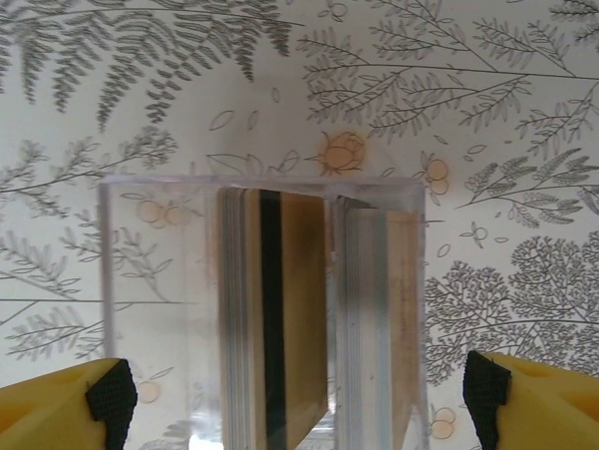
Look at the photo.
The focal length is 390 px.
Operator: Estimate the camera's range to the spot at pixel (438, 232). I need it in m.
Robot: About 0.182 m.
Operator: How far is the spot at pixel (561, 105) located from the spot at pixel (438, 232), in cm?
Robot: About 8.9 cm.
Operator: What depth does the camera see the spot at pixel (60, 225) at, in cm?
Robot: About 16.2 cm.
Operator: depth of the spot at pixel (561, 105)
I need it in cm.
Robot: About 18.9 cm.
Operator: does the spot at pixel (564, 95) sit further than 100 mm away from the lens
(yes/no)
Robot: Yes.
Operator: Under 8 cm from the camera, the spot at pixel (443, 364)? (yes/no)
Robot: No.
